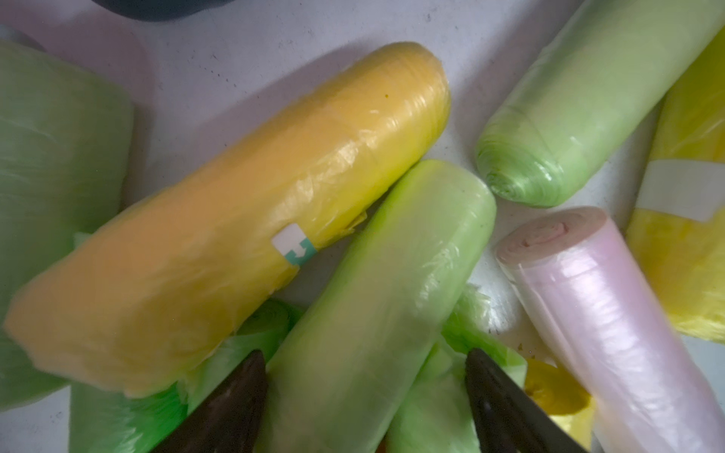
> Give me the in-plane correction for aiming the gripper at the green roll near x=383, y=282. Measure in centimeters.
0.7 to the right and 2.6 up
> Please estimate how far the green roll near x=383, y=282 lies ahead of the gripper tips along its pointing axis. Measure in centimeters. Digits only.
1.3
